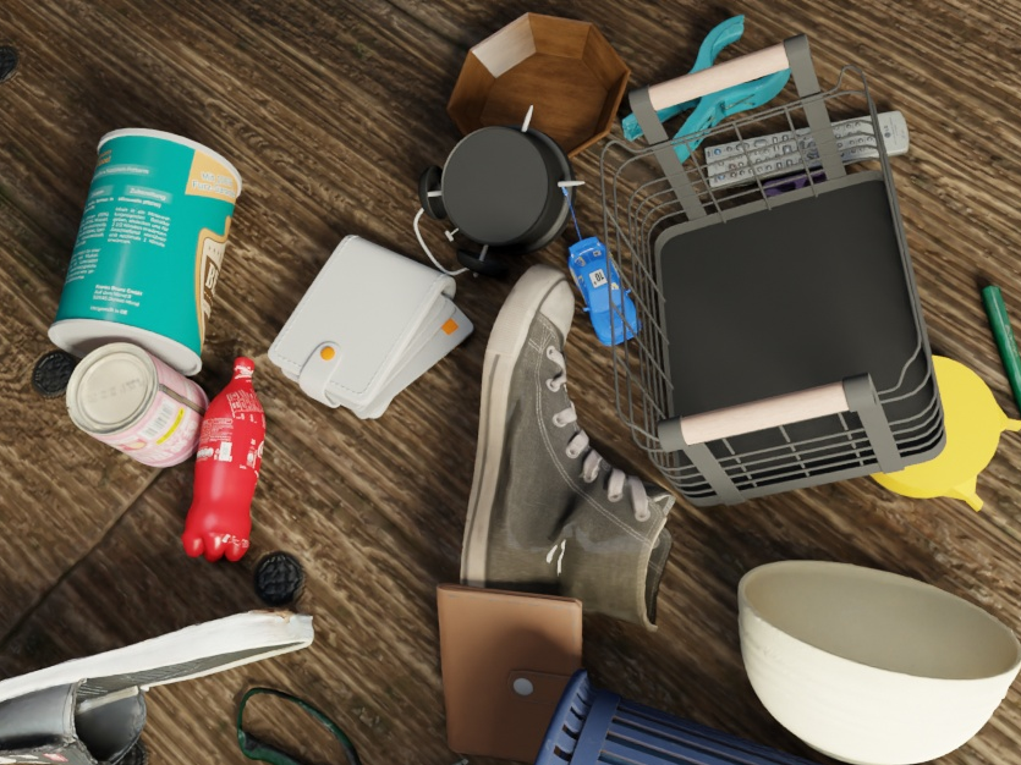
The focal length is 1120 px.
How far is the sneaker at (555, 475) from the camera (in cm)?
69.6
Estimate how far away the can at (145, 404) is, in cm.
76.8
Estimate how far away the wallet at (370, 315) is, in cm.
77.6
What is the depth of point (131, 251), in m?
0.741
